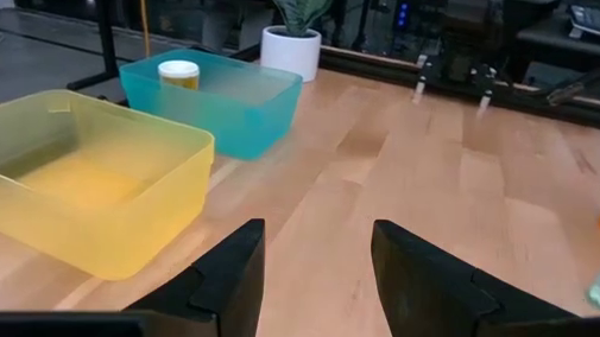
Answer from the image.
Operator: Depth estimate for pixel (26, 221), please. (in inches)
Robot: 9.7
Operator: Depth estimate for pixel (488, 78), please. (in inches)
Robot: 26.0
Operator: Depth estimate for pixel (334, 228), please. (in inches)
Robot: 13.0
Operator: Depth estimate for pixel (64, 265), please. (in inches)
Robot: 10.2
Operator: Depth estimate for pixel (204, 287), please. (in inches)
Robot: 2.6
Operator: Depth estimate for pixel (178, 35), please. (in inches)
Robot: 128.8
